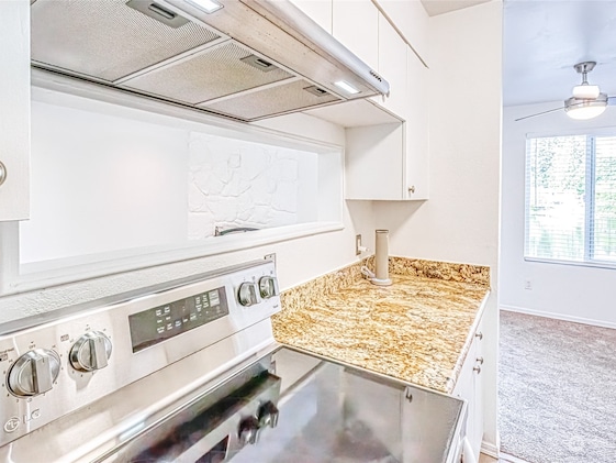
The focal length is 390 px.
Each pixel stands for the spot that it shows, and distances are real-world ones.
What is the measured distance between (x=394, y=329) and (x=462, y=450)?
1.53ft

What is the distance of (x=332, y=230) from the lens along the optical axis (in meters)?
1.88

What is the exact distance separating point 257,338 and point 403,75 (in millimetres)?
1309

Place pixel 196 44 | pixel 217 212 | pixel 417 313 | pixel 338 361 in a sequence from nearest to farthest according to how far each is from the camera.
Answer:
pixel 196 44
pixel 338 361
pixel 417 313
pixel 217 212

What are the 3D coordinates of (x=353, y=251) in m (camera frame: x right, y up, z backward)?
(0.24, -0.11, -2.11)

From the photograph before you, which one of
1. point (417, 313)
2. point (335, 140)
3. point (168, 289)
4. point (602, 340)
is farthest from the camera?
point (602, 340)

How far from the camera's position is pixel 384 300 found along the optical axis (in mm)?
1742

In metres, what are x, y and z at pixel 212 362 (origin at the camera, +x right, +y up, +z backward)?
(-0.25, -0.34, -1.01)

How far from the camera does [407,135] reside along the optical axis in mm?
1850

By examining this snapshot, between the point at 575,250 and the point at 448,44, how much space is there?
11.0 ft

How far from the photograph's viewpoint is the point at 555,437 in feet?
7.33

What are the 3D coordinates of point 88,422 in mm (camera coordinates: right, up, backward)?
(-426, -370, -740)

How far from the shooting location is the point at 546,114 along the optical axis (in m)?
4.37

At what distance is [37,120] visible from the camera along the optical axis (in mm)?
1548

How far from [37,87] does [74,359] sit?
0.54 metres

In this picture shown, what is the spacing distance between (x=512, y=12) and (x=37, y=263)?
2.58 m

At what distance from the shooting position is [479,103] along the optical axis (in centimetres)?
208

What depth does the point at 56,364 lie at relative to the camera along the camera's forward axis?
68 centimetres

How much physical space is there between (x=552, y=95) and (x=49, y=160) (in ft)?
14.6

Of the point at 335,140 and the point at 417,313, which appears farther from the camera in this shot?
the point at 335,140

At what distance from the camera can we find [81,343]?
72 cm

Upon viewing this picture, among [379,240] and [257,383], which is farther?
[379,240]

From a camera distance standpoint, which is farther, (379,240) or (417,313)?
(379,240)
